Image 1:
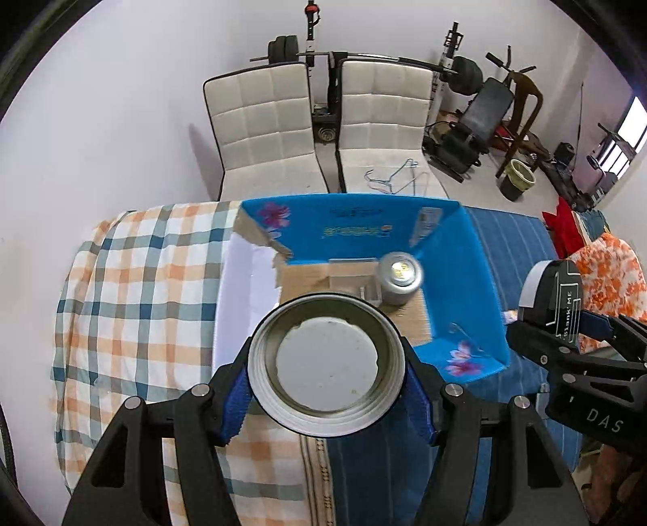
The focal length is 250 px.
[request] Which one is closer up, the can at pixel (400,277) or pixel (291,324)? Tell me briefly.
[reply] The nearer one is pixel (291,324).
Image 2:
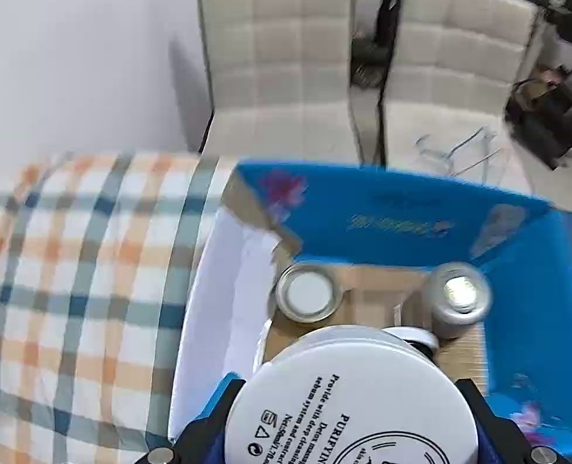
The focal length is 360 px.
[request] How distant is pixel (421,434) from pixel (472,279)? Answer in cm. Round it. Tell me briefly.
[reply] 28 cm or so.
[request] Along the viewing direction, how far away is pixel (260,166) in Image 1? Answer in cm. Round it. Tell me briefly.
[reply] 95 cm.
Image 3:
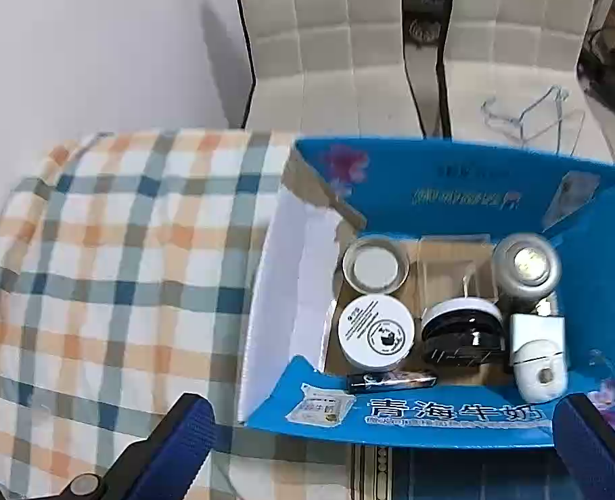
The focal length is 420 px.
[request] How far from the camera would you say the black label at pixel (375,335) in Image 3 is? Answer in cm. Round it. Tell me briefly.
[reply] Looks like 35 cm.
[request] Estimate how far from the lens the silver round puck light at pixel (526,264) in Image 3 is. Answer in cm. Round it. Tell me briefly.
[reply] 34 cm.
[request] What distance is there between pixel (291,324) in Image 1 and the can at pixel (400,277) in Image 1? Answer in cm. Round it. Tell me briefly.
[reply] I'd say 25 cm.
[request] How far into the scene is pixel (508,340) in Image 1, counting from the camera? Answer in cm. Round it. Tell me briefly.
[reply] Close to 12 cm.
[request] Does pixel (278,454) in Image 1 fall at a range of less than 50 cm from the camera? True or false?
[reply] True
